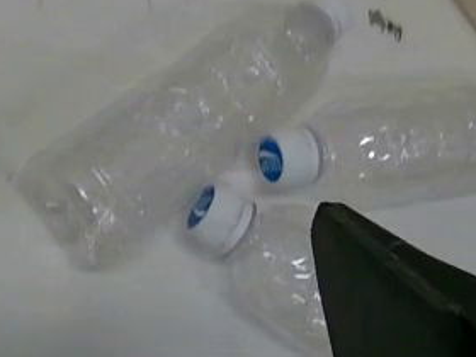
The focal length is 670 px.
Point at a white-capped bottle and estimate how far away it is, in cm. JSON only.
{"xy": [130, 167], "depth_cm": 35.7}
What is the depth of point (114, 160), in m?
0.355
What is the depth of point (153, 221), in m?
0.354
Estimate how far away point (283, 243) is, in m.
0.380
